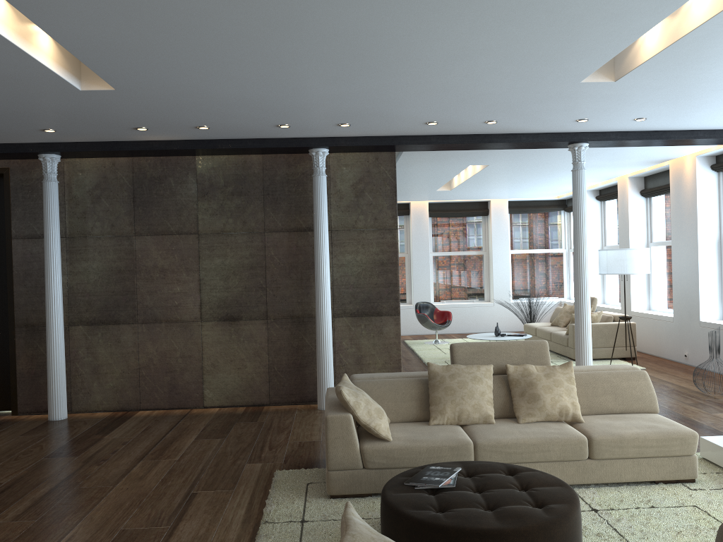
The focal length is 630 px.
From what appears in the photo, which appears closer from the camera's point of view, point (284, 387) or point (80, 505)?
point (80, 505)

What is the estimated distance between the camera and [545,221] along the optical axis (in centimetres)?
1459

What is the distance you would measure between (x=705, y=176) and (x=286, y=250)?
604cm

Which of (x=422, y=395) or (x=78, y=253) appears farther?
(x=78, y=253)

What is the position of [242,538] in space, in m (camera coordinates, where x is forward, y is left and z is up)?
(3.68, 0.70, -1.57)

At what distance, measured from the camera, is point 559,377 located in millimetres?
4754

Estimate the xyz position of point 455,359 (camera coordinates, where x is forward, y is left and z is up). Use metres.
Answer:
(4.94, -0.74, -0.70)

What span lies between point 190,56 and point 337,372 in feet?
13.6

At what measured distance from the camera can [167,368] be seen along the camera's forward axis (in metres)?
7.16

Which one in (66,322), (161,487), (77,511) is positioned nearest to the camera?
(77,511)

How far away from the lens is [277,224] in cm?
721

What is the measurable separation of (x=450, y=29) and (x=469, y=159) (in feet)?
15.8

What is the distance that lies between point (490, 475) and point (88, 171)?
5703 mm

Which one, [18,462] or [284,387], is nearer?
[18,462]

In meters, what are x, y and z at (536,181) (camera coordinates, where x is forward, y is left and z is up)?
(11.01, -3.08, 1.58)

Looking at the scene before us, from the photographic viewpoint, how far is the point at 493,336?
999 centimetres

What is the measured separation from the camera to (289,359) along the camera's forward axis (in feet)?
23.7

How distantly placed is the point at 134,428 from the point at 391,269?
3237mm

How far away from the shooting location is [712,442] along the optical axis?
15.4 feet

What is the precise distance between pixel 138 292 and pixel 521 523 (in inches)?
214

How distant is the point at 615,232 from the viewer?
12231 mm

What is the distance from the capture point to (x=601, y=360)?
971 centimetres

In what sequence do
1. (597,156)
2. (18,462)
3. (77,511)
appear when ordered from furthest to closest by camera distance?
(597,156) → (18,462) → (77,511)
